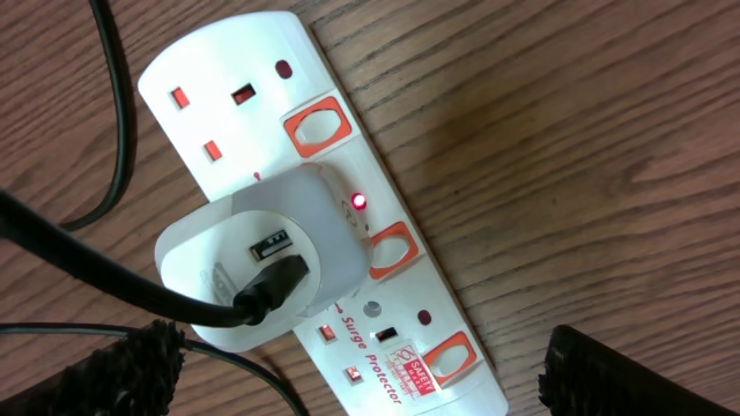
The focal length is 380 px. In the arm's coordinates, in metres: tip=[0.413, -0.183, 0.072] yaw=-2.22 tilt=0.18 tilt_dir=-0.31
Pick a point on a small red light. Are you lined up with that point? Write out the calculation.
Small red light: pixel (360, 201)
Spot straight below the gripper: (375, 260)
Gap right in the image ≈ -0.005 m
Gap up in the image ≈ 0.024 m
Image right, in the arm's axes = (cos(yaw), sin(yaw)) = (cos(-2.22), sin(-2.22)) = (-0.605, -0.797)
Image up, in the arm's axes = (-sin(yaw), cos(yaw)) = (0.797, -0.605)
Move = gap right × image right + gap up × image up = -0.005 × (-0.605, -0.797) + 0.024 × (0.797, -0.605) = (0.022, -0.011) m
Target = tip + move = (0.413, -0.183) + (0.022, -0.011) = (0.435, -0.194) m
Distance to move = √(0.022² + (-0.011)²) = 0.025 m
Lined up (within 0.02 m)? 0.025 ≥ 0.02, so no
